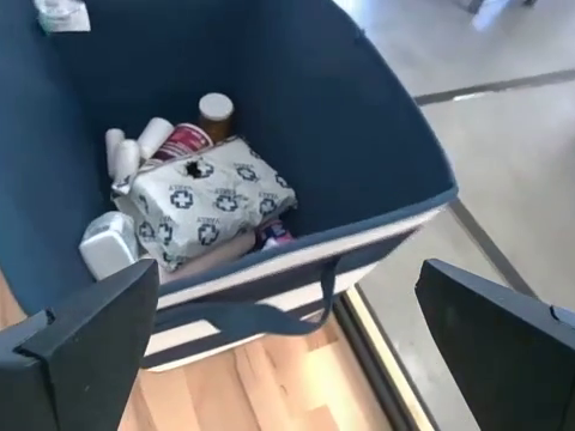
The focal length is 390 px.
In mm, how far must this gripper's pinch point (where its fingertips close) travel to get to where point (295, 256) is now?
118

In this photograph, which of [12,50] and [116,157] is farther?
[116,157]

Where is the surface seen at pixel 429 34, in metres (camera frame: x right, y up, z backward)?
(0.908, 1.167, -2.553)

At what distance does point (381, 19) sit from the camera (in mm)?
2561

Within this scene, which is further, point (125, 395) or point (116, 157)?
point (116, 157)

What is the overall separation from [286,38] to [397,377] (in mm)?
384

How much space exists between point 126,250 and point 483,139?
214.9 centimetres

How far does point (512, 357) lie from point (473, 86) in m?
2.570

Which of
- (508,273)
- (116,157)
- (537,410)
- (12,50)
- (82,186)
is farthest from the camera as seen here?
(508,273)

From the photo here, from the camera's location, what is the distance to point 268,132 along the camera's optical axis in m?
0.482

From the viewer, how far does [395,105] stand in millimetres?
310

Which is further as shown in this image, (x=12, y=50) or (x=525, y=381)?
(x=12, y=50)

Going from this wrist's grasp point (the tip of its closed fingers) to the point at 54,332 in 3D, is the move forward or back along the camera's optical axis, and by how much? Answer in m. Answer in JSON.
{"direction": "back", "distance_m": 0.047}

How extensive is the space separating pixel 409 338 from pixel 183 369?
3.875 ft

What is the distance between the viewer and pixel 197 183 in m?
0.428

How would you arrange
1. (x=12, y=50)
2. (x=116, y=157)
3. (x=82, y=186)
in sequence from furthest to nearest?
1. (x=116, y=157)
2. (x=82, y=186)
3. (x=12, y=50)

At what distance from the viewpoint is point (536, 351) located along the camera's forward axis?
71 mm

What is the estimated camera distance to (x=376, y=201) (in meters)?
0.341

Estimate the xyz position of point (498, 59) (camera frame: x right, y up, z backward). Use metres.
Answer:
(1.319, 0.979, -2.510)

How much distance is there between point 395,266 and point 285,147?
4.035ft

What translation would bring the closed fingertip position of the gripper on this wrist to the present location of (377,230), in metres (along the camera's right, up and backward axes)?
(0.052, 0.009, -0.136)

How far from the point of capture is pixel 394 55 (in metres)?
2.349

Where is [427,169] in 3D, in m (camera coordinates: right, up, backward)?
(0.099, 0.033, -0.284)

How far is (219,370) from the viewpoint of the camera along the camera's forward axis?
0.414m

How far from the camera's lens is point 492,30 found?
2.710 metres

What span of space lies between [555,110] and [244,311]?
271.4 centimetres

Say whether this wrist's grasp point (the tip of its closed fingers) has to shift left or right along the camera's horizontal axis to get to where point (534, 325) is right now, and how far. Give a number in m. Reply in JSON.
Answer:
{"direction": "right", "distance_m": 0.040}
